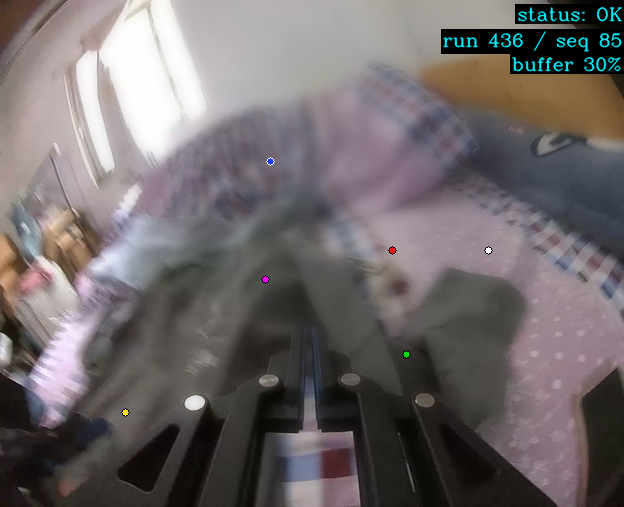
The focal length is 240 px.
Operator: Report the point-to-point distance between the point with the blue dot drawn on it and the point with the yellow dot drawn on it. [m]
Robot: 0.711 m.
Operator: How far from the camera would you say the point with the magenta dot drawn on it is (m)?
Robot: 0.283 m.
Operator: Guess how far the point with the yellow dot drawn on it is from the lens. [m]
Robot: 0.202 m.
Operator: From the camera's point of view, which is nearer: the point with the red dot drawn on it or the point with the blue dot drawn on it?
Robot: The point with the red dot drawn on it.
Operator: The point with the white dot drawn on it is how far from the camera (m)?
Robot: 0.276 m.
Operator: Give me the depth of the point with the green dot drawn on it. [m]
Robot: 0.160 m.
